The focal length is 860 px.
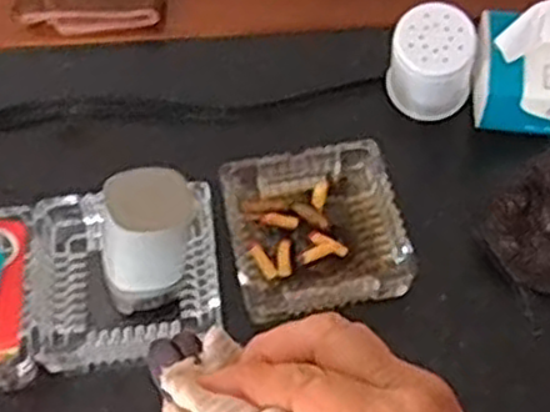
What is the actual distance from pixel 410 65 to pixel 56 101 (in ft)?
0.957

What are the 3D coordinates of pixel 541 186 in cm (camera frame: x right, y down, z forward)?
(18.8, -1.4, 59.1)

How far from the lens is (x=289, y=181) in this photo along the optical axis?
25.67 inches

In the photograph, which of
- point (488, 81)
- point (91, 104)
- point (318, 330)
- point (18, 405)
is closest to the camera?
point (318, 330)

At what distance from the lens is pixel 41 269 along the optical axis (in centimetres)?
61.8

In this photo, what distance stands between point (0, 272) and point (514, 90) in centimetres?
38.5

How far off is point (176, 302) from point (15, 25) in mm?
295

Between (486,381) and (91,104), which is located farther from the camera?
(91,104)

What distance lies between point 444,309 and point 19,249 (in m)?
0.294

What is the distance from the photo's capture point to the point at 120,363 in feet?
1.922

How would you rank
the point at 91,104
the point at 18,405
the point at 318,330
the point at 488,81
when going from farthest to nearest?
1. the point at 91,104
2. the point at 488,81
3. the point at 18,405
4. the point at 318,330

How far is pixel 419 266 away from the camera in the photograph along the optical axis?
2.008 feet

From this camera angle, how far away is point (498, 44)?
2.079 ft

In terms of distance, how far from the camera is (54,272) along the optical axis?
2.039 feet

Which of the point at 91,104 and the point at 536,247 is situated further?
the point at 91,104

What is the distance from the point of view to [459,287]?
609 millimetres

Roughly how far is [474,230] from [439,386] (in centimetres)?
33.9

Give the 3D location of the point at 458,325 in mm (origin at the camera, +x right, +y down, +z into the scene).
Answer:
(130, 85, 602)

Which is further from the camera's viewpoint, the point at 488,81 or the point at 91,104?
the point at 91,104

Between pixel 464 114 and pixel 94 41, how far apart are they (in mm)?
315

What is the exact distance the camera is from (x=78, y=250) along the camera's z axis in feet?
2.080

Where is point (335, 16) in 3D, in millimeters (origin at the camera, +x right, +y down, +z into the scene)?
(55, -172, 770)

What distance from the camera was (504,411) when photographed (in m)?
0.584
